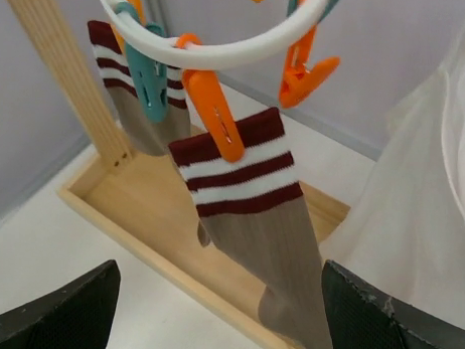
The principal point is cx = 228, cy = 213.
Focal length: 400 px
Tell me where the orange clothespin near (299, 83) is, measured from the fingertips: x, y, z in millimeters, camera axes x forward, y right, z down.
(82, 46, -96)
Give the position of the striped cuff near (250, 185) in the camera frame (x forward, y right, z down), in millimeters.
(233, 13, -16)
